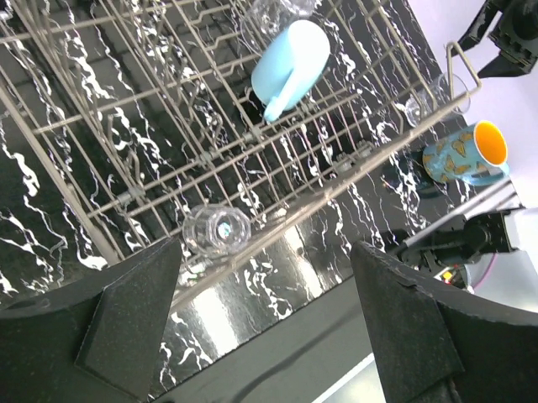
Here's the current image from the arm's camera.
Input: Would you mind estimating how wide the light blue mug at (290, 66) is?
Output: 0.077 m
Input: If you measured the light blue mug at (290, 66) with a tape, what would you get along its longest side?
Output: 0.122 m
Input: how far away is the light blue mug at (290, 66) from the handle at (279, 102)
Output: 0.046 m
